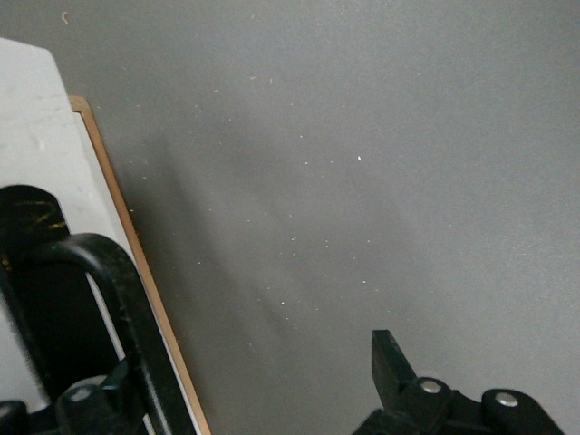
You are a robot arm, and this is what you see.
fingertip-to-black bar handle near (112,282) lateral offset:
Left 5cm
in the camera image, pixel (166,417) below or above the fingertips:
Below
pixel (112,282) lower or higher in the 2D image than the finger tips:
Higher
